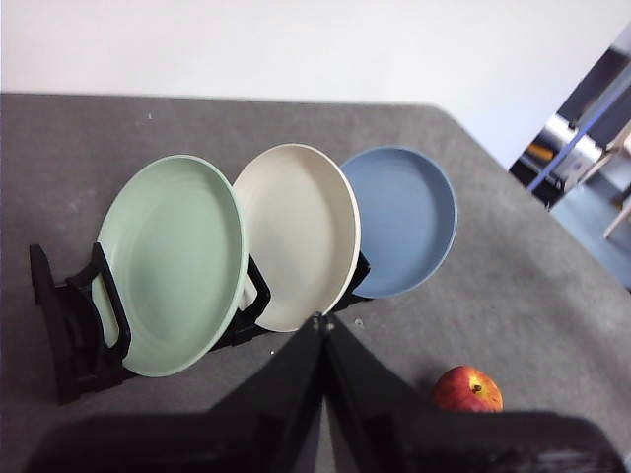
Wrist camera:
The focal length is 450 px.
**Question:** Are my finger tips less than 20 inches off from the apple?
Options: No | Yes
**Answer:** Yes

**Question:** Along the gripper's axis, how far is the blue plate seen at x=399, y=220 ahead of the jaws?
Options: 16.5 inches | 2.7 inches | 9.1 inches | 5.0 inches
**Answer:** 16.5 inches

**Question:** Which one are the fingertips closer to: the green plate seen at x=173, y=260 or the rack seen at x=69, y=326?
Options: the rack | the green plate
**Answer:** the green plate

**Question:** How far laterally do the gripper fingers have to travel to be aligned with the blue plate seen at x=399, y=220?
Options: right by 3.8 inches | left by 3.8 inches
**Answer:** right by 3.8 inches

